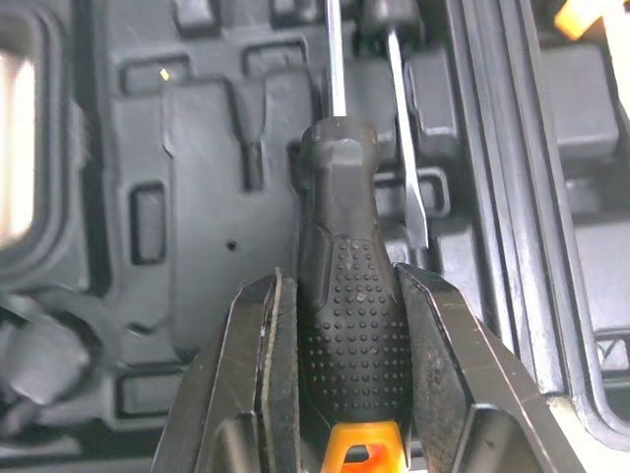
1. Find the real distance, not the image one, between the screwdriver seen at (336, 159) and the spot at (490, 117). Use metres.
Just about 0.059 m.
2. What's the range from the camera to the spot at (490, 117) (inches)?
4.6 in.
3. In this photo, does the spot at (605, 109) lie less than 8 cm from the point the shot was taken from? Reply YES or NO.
NO
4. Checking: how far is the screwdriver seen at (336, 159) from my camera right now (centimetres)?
8.8 cm from the camera.
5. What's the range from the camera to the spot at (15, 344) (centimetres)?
Depth: 12.0 cm.
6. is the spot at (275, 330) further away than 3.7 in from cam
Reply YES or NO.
NO
